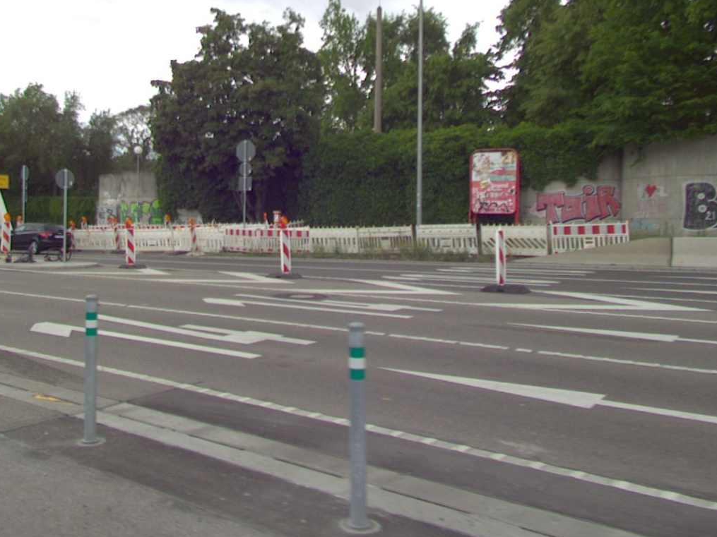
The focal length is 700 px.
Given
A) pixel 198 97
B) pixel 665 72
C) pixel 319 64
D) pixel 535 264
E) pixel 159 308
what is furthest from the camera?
pixel 319 64

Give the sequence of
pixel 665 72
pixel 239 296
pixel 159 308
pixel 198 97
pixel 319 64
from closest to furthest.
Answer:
pixel 159 308, pixel 239 296, pixel 665 72, pixel 198 97, pixel 319 64

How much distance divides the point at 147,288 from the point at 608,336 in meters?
9.38

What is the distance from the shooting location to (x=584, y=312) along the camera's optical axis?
11373 millimetres

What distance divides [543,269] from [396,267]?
14.5ft

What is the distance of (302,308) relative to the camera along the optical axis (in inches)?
451

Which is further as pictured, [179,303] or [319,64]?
[319,64]

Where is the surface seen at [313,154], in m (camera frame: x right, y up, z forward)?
(-2.18, 5.37, 34.08)

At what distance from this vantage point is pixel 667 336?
903 cm

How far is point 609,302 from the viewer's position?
1276 centimetres

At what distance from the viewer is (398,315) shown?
10715mm

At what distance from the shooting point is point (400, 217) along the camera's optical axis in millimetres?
33543

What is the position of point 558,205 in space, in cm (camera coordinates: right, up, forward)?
(791, 251, 2979)

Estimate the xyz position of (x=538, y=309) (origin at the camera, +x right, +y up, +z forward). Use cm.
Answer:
(276, -60, 1166)

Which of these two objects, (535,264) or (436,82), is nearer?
(535,264)

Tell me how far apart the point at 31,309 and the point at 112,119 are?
157 feet

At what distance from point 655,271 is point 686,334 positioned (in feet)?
37.3

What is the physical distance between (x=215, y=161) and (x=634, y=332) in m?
26.0

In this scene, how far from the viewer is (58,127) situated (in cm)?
5042

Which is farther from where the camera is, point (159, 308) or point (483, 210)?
point (483, 210)

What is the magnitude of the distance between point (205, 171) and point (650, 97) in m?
20.5

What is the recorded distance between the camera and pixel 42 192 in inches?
2187

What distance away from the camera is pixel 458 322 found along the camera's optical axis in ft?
33.1
